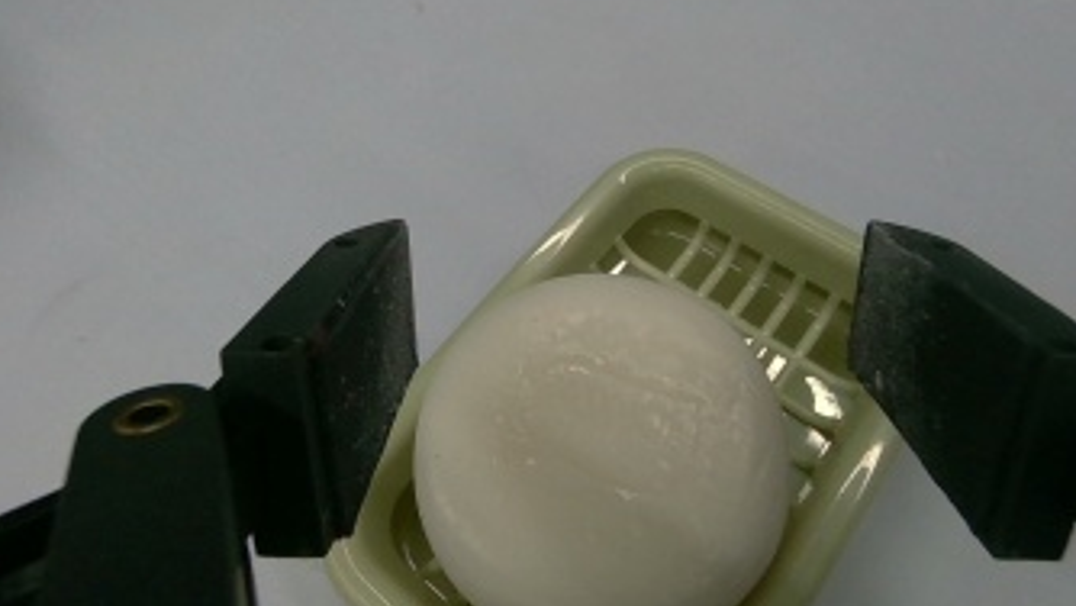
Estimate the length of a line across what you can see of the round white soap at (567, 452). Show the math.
Actual span: about 6.4 cm
Edges: (413, 452), (790, 452)
Span in the image = 790 - 413 = 377 px
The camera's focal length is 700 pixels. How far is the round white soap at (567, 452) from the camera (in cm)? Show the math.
Distance from the camera = focal length * actual span / span in the image = 700 * 6.4 / 377 = 11.9 cm
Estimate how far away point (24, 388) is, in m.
0.19
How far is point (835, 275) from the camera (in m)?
0.16
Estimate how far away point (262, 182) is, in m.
0.22
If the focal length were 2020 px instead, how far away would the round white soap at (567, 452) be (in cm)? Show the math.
Distance from the camera = focal length * actual span / span in the image = 2020 * 6.4 / 377 = 34.3 cm
